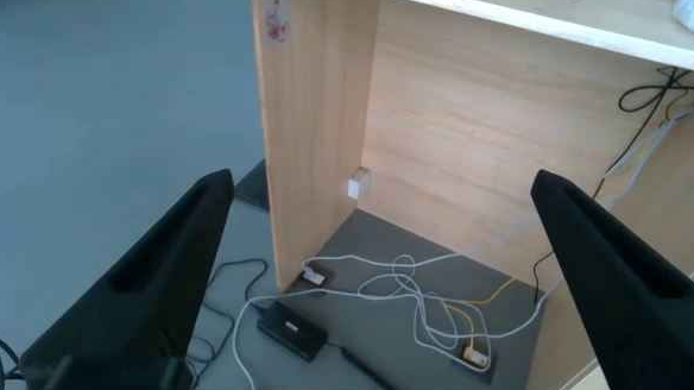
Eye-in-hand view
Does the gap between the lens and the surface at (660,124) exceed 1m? no
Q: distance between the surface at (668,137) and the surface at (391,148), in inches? 24.3in
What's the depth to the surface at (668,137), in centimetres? 73.7cm
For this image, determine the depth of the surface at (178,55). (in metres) 2.033m
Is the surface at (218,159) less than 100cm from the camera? no
